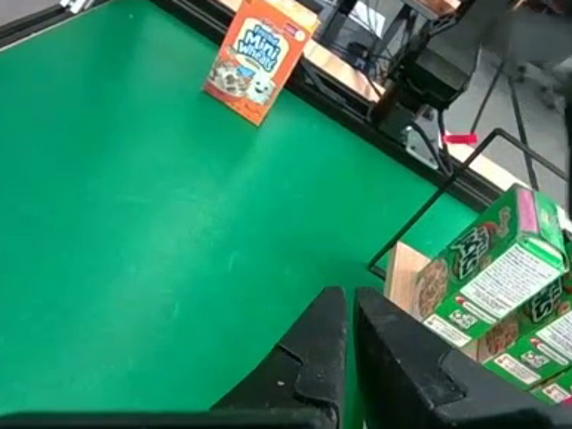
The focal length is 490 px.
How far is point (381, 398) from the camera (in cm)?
8.1
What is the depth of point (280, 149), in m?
0.530
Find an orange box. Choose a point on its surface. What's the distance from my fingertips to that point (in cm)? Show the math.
Where the fingertips would meet: pixel (360, 318), depth ≈ 10.9 cm
Orange box: pixel (274, 24), depth ≈ 46.7 cm
Forward = object depth - fingertip depth = 46.7 - 10.9 = 35.8 cm
Right of the fingertips ≈ -4.8 cm
Down from the fingertips ≈ -22.2 cm
Distance = √(forward² + right² + down²) = √(35.8² + (-4.8)² + (-22.2)²) = 42.4 cm
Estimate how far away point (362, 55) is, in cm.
293.3
